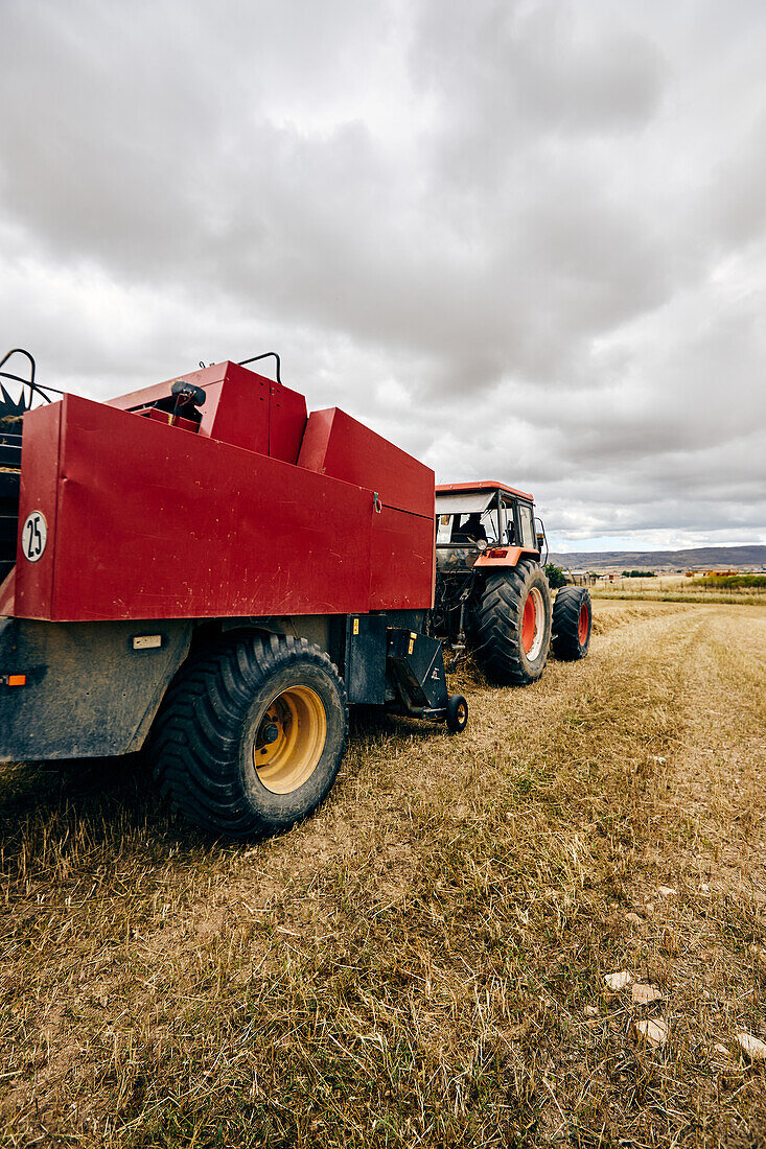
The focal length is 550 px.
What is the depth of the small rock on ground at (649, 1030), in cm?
149.2
